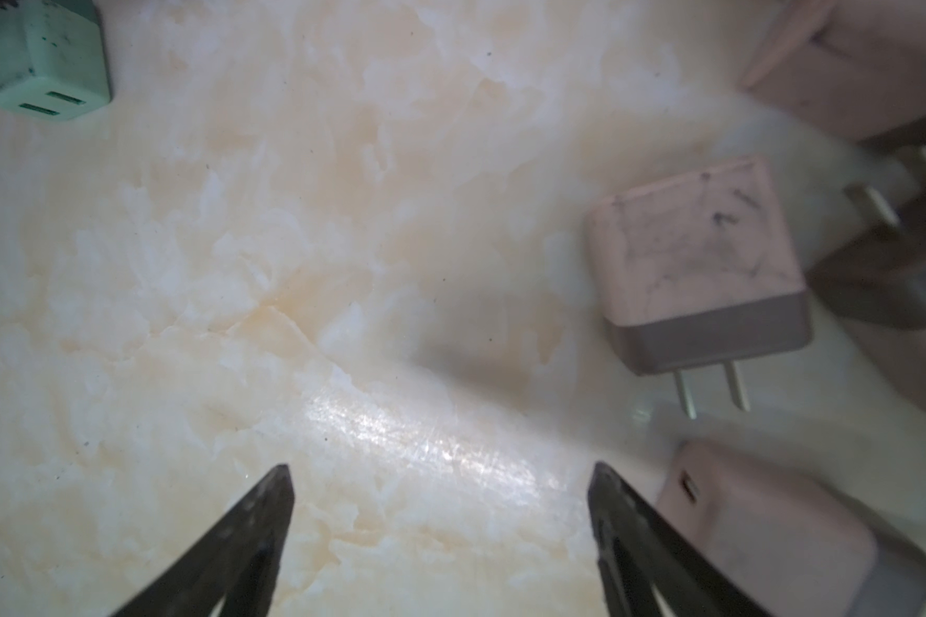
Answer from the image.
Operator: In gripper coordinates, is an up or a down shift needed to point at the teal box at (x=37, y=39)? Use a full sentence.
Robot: In the gripper's frame, the vertical direction toward the teal box at (x=37, y=39) is up.
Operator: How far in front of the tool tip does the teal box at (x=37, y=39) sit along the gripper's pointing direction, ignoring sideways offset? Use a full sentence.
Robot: The gripper's remaining advance to be level with the teal box at (x=37, y=39) is 10.7 cm.
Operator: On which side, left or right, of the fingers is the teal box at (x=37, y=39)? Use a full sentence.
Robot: Measured against the claw, the teal box at (x=37, y=39) lies left.
